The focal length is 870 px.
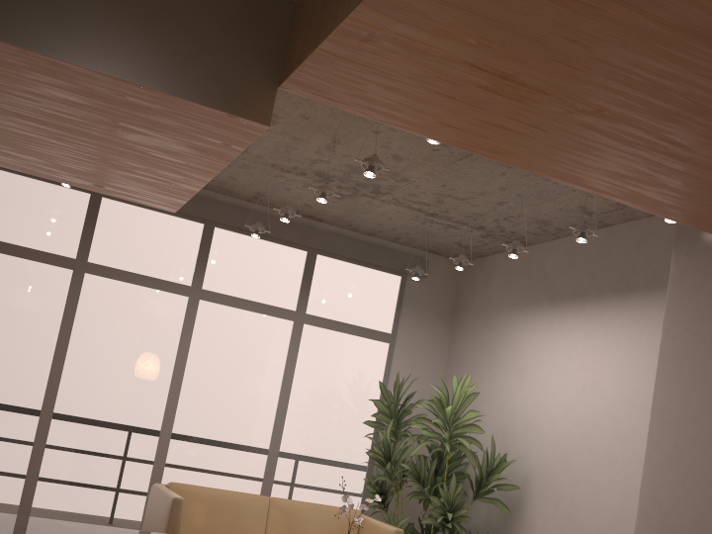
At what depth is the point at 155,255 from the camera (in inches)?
310

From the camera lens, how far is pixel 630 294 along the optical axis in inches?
254

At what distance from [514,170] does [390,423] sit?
2.79 metres

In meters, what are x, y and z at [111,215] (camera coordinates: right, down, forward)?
(-2.16, -0.45, 7.78)

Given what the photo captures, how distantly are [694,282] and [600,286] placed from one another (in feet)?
6.44

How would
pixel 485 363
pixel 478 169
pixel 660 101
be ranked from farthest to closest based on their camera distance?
pixel 485 363 > pixel 478 169 > pixel 660 101

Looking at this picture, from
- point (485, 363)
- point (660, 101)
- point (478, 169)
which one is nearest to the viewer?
point (660, 101)

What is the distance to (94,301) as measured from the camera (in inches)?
301

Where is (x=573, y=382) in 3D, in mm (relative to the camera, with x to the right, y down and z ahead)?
(1713, 909, 6816)

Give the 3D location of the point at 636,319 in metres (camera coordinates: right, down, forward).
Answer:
(2.04, 0.39, 6.31)

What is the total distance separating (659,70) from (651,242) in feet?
11.9

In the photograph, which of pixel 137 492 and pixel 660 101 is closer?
pixel 660 101

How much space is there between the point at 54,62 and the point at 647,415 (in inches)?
174

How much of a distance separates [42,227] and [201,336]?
1.65 metres

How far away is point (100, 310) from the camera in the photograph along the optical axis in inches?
301

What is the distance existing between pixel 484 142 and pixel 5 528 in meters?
2.49

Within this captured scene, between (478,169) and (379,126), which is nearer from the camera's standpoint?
(379,126)

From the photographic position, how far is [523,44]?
299 centimetres

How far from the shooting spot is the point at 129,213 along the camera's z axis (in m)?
7.84

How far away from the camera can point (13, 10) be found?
3.40 meters

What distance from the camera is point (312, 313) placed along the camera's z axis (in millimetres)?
8384

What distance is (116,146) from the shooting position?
4465 mm

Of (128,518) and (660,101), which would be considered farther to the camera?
(128,518)
